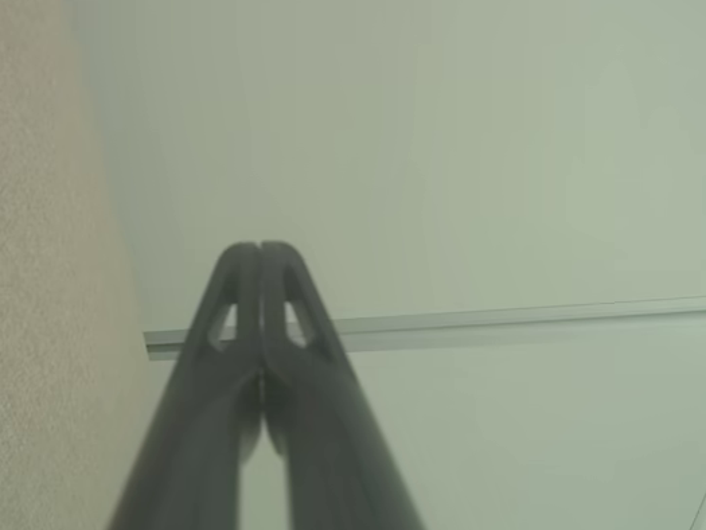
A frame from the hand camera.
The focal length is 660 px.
From the lens, the surface at x=36, y=81 is about 34.3cm away.
The camera is separated from the surface at x=34, y=88 by 33.8cm.
Along the camera's viewing axis, the surface at x=58, y=128 is 37.5cm out.
The 3D distance between the surface at x=75, y=293 and the surface at x=36, y=81 comes to 12.8cm.
The range from the camera to the surface at x=20, y=358 is 30.3cm.
Seen from the camera, the surface at x=75, y=293 lies at a depth of 38.3cm.
The surface at x=16, y=330 has a depth from the camera of 29.8cm.
Measured in 3D, the distance from the surface at x=58, y=128 to the surface at x=34, y=88 is 4.0cm.
